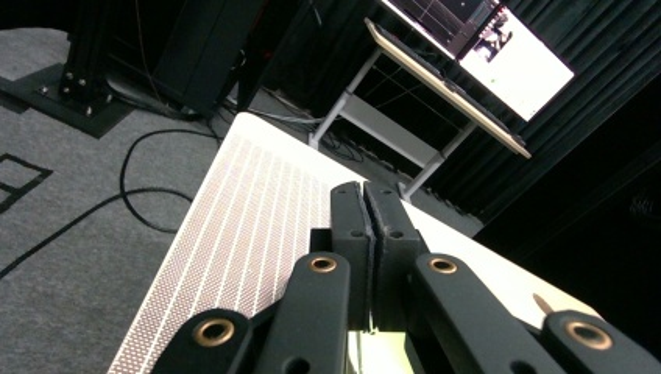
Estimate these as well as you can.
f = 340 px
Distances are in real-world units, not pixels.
Between the point at (357, 161) and the point at (290, 44), the distance is 2.9 ft.
A string stretched from the point at (501, 91) to the point at (162, 181) would measure 6.0 ft.
The estimated depth of the point at (290, 44) from the camera is 7.0 ft.
Comparing how far the point at (501, 91) and the point at (357, 161) are from the camera, the nearer is the point at (501, 91).
The estimated depth of the point at (187, 201) from the camera is 3.9 ft.
The point at (162, 181) sits 3.9 ft from the camera.
The range from the camera to the point at (660, 128) is 4.4 ft.
The point at (392, 75) sits 6.9 ft from the camera.
